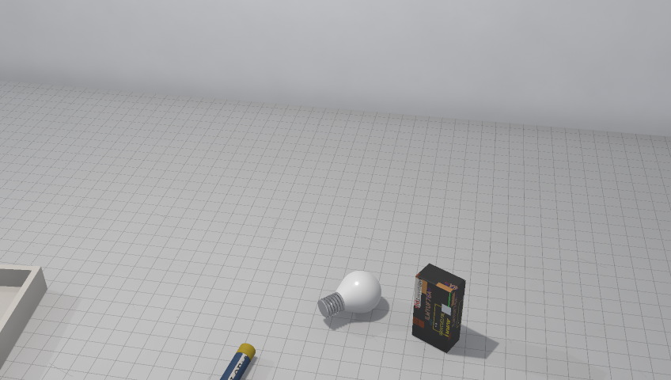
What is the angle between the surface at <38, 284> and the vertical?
Around 0 degrees
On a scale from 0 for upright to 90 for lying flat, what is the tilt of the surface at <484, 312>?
Around 90 degrees
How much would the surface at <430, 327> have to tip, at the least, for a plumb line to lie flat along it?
Around 0 degrees
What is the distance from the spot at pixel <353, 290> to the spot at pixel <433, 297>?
Around 7.4 cm
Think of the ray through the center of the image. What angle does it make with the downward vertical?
Around 56 degrees
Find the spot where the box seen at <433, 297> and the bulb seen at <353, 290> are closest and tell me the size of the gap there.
Around 3.7 cm
